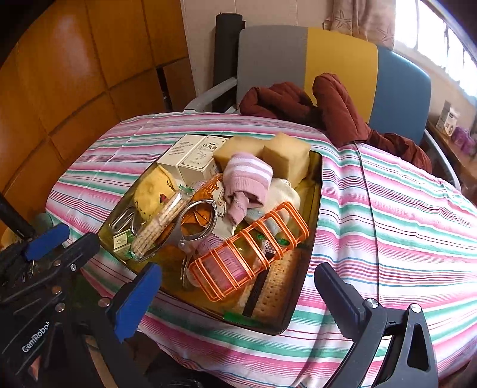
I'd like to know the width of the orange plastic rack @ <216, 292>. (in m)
0.046 m.

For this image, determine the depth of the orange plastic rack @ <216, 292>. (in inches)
6.5 in.

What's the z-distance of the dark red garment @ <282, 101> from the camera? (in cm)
42.8 cm.

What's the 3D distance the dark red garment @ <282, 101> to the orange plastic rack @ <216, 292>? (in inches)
18.8 in.

